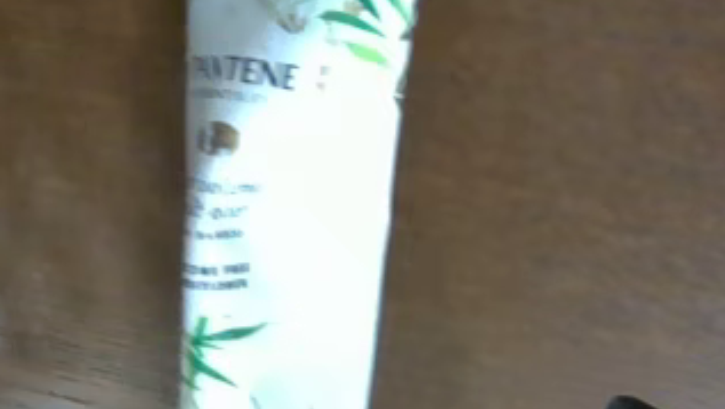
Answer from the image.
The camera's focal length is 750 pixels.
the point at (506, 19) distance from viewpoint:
0.197 meters
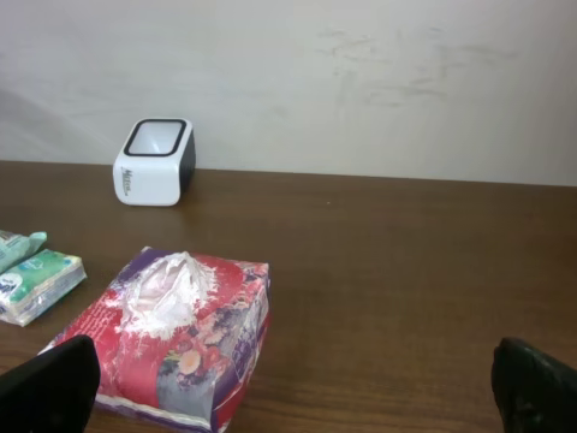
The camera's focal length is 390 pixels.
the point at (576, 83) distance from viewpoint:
0.535 meters
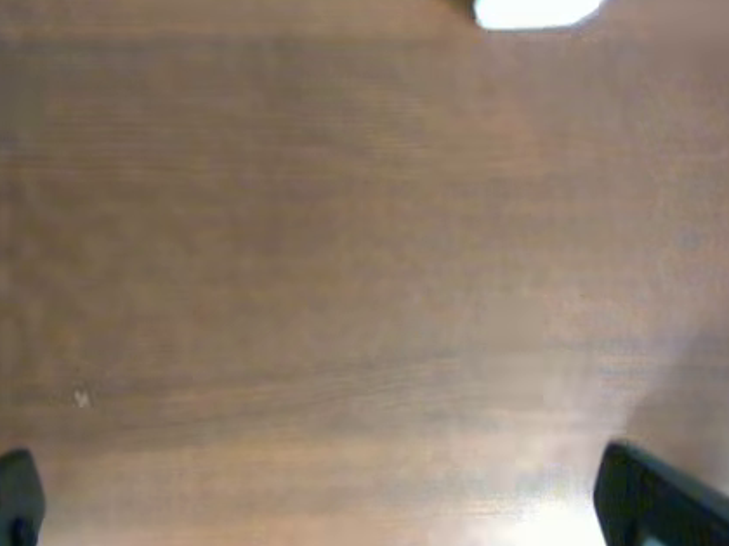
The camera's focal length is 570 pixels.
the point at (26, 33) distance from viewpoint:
0.358 meters
